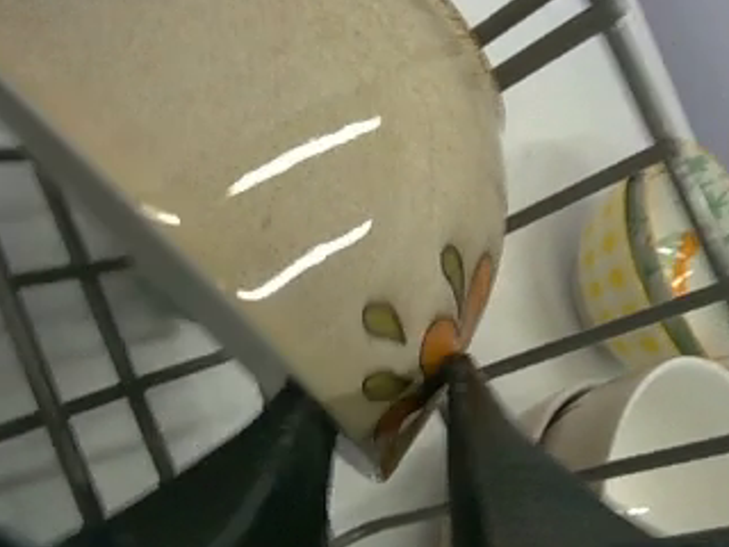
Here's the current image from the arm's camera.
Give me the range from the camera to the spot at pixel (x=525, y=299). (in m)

0.384 m

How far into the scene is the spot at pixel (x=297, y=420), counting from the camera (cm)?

11.7 cm

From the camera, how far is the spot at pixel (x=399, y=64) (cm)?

14.2 cm

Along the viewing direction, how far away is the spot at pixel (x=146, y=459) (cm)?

24.2 cm

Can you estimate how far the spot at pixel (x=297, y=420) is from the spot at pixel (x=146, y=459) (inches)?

5.4 in

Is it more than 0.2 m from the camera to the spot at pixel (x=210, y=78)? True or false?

false

